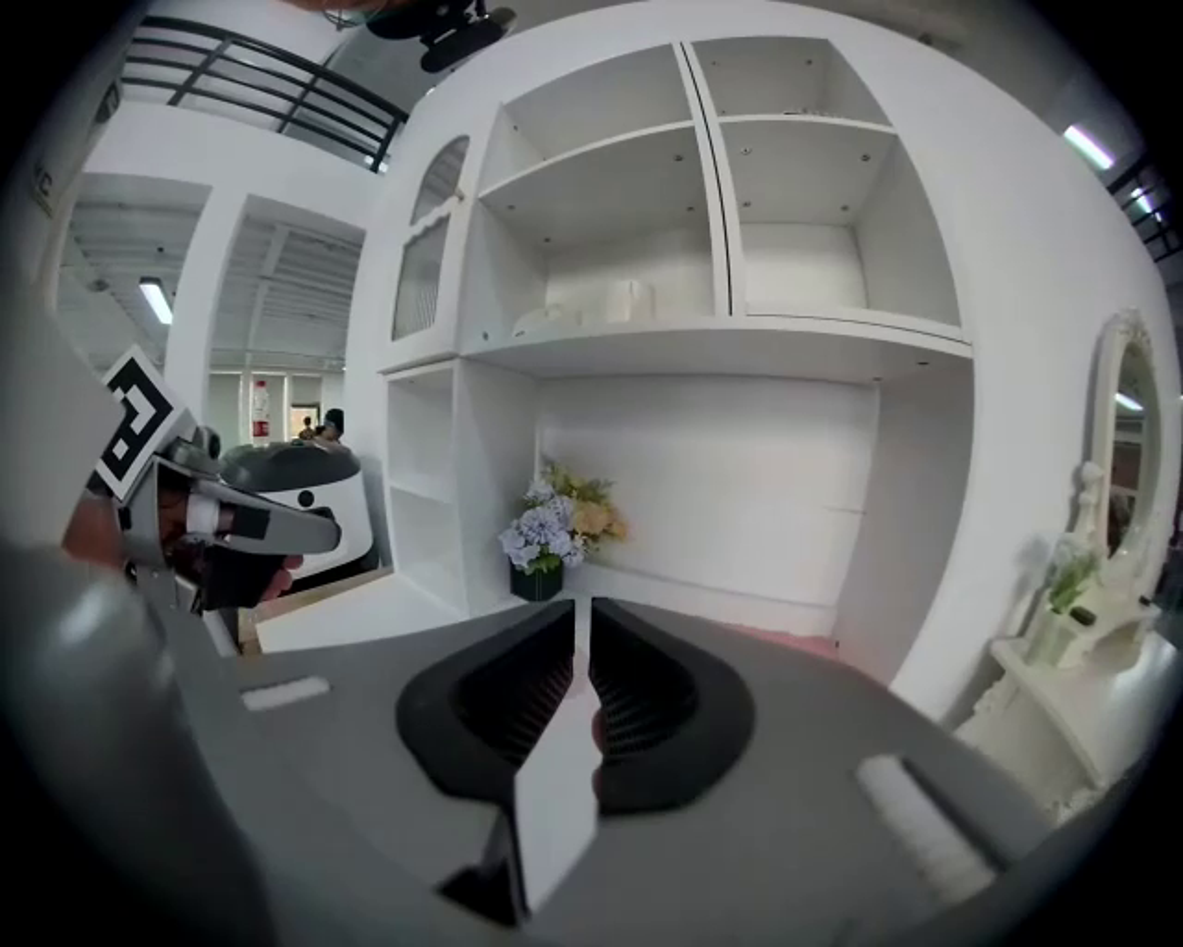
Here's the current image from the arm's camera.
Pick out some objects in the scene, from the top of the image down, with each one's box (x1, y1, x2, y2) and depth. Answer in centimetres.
white shelf cabinet: [381, 135, 475, 372]; 44.8 cm
white shelf cabinet: [386, 363, 455, 501]; 61.3 cm
green potted plant: [499, 462, 628, 601]; 47.3 cm
white shelf cabinet: [388, 488, 466, 614]; 65.4 cm
black flower pot: [510, 562, 564, 601]; 55.3 cm

